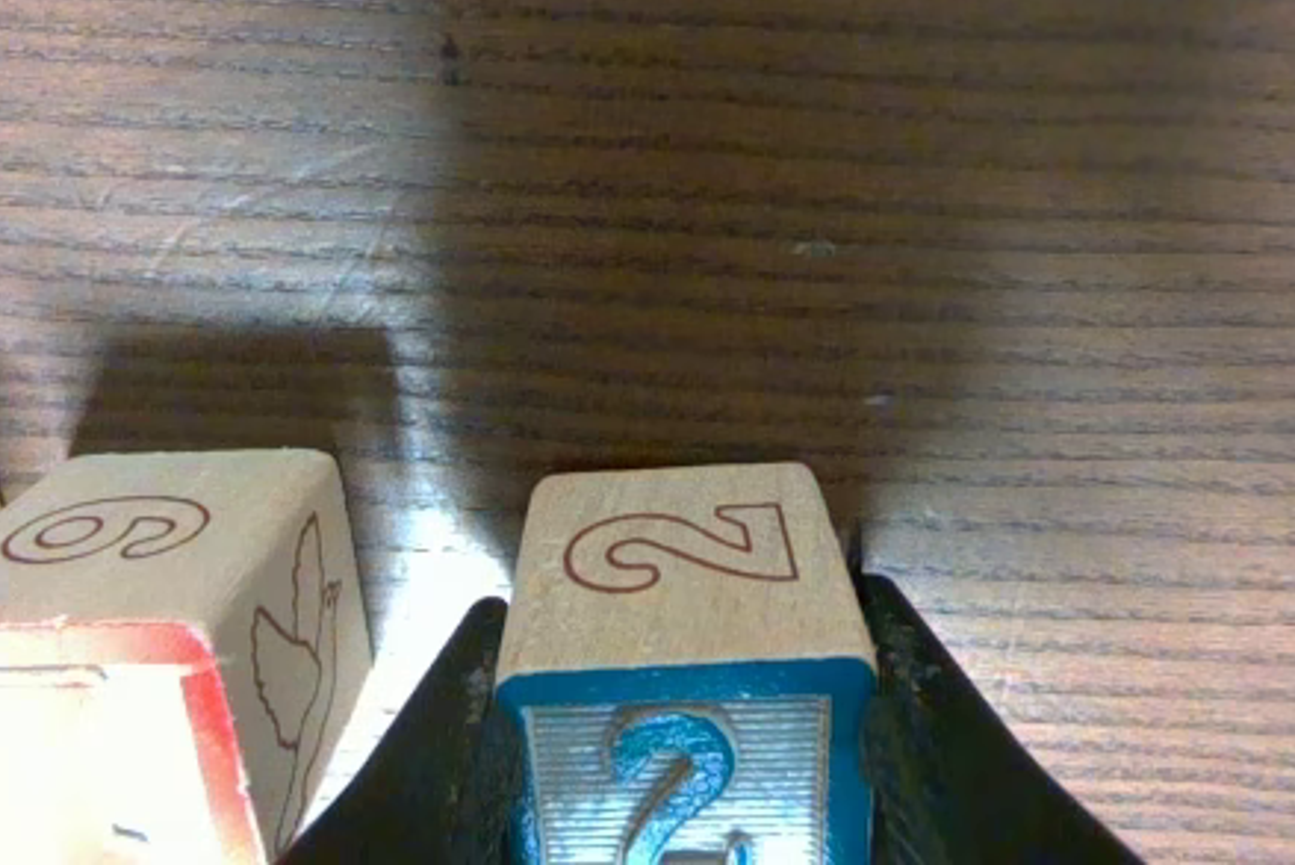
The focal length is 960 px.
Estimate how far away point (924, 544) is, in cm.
10.4
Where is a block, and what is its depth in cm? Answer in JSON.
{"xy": [685, 653], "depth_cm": 7.8}
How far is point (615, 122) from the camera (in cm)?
9.0
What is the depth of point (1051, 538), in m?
0.10
